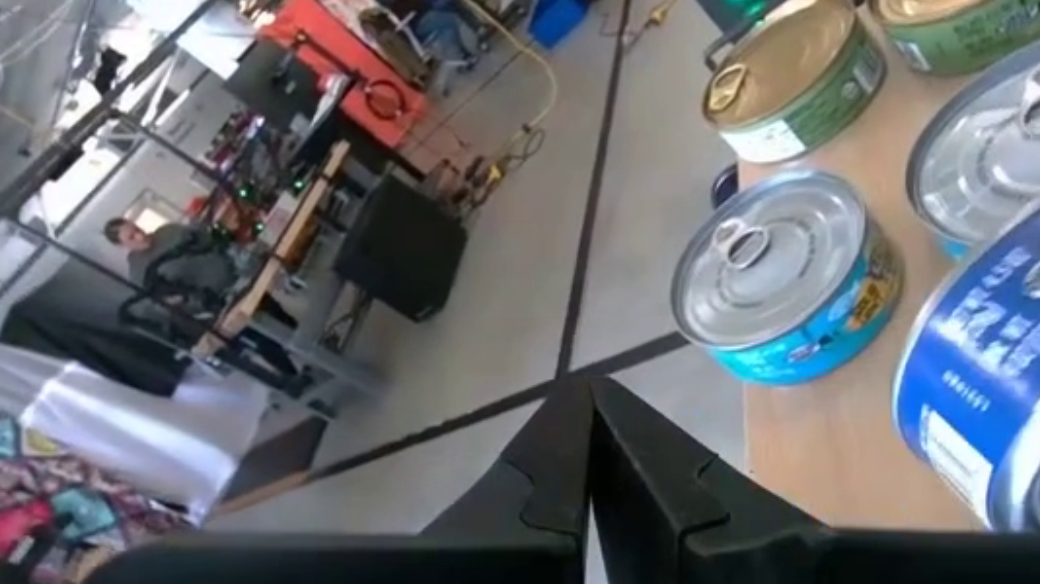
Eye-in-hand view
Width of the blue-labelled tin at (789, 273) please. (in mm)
76 millimetres

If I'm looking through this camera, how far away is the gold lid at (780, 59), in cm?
31.4 centimetres

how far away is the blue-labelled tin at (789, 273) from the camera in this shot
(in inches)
9.1 inches

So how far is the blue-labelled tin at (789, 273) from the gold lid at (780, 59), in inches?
5.5 inches

